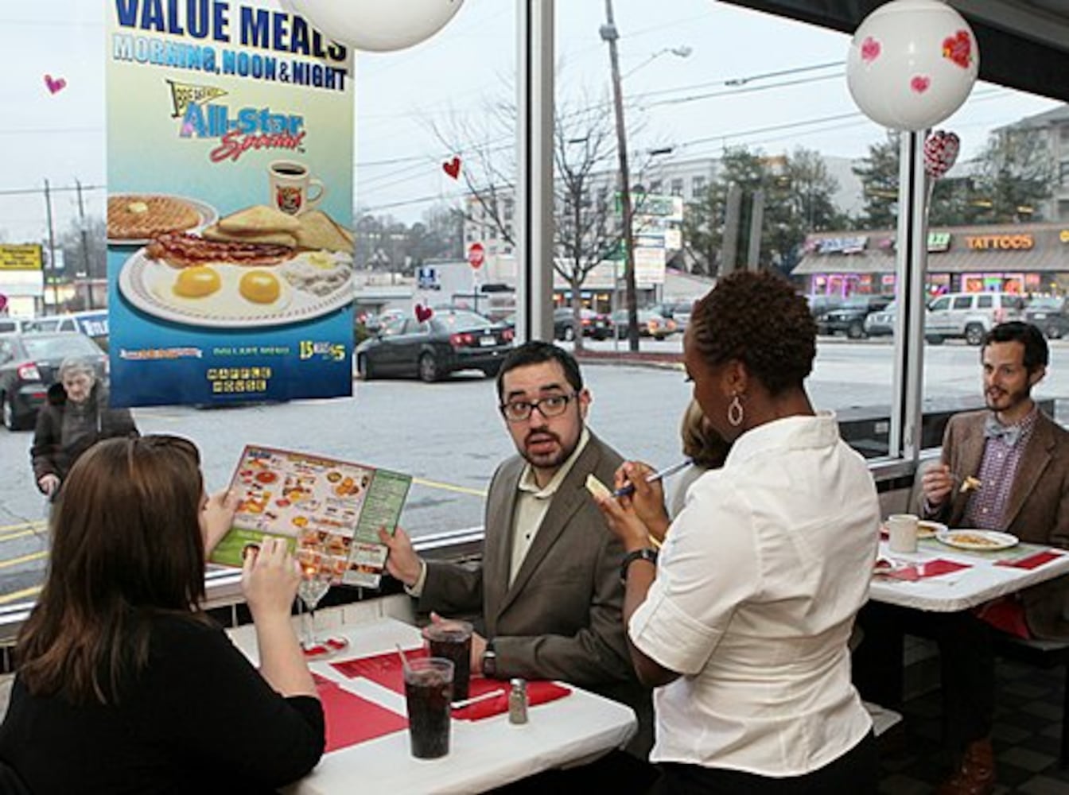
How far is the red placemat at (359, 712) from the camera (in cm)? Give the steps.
Opposite edges: (324, 719), (404, 719)
Real size ~ 15.4 cm
Size in the image = 404 - 324 = 80 px
Focal length ~ 1030 px
Distance = focal length * real size / size in the image = 1030 * 15.4 / 80 = 198.3 cm
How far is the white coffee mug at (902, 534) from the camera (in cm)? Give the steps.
Opposite edges: (903, 514), (903, 553)
Real size ~ 12.8 cm
Size in the image = 553 - 514 = 39 px
Distance = focal length * real size / size in the image = 1030 * 12.8 / 39 = 338.1 cm
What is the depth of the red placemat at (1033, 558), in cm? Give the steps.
Opposite edges: (1000, 566), (1060, 551)
Real size ~ 19.6 cm
Size in the image = sqrt((1060 - 1000)**2 + (566 - 551)**2) = 62 px
Distance = focal length * real size / size in the image = 1030 * 19.6 / 62 = 325.6 cm
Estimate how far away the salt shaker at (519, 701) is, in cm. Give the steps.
Opposite edges: (518, 678), (518, 725)
Real size ~ 9.0 cm
Size in the image = 725 - 678 = 47 px
Distance = focal length * real size / size in the image = 1030 * 9.0 / 47 = 197.2 cm
